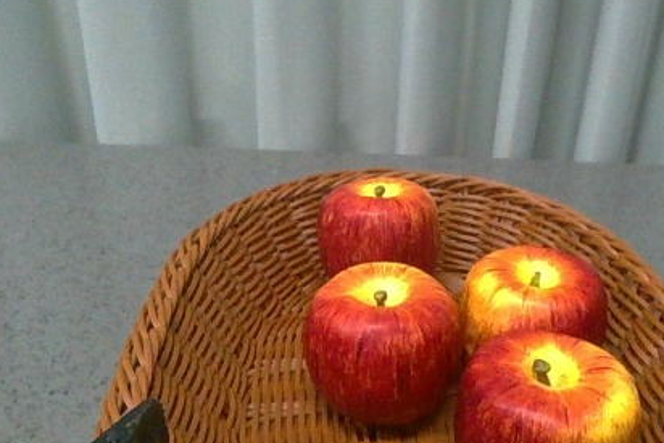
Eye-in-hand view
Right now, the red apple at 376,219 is 24.2 cm from the gripper tips.
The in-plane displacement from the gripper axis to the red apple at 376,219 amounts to 0.4 cm to the left and 7.7 cm down.
